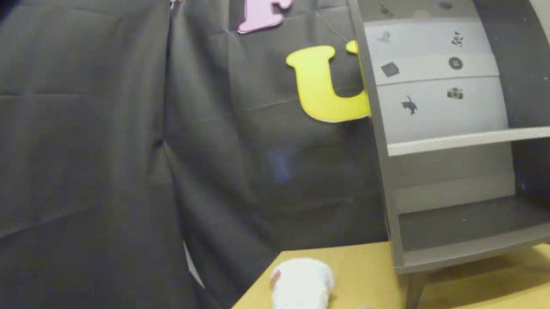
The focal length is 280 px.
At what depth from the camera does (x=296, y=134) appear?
89.8 cm

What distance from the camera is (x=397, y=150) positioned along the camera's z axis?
0.38 metres

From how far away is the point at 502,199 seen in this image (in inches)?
20.34

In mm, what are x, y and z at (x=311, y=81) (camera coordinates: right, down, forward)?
(108, -275, 887)

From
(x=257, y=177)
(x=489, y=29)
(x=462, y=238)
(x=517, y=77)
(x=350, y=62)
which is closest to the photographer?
(x=462, y=238)

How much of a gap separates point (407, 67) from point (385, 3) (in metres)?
0.25

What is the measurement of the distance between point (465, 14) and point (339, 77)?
1.529 feet

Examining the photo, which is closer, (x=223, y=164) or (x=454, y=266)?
(x=454, y=266)

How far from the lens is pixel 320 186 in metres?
0.88

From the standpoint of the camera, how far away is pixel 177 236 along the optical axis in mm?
913

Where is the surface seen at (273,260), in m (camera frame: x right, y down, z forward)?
(-0.023, 0.429, 0.933)

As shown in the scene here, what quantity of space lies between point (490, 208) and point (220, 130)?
2.904 feet

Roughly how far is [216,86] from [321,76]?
400 millimetres

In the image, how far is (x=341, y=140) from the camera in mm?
846

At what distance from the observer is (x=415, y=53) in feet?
2.04

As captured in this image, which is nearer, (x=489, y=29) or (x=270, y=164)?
(x=489, y=29)

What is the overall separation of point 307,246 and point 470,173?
0.60 m

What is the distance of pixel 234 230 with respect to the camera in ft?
3.15

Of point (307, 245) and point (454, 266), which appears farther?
point (307, 245)

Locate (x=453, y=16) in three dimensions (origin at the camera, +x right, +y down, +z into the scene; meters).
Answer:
(0.456, -0.475, 0.578)

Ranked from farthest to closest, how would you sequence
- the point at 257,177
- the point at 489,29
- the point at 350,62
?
the point at 257,177
the point at 350,62
the point at 489,29

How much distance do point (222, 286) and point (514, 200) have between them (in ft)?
3.50

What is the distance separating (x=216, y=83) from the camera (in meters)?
1.01
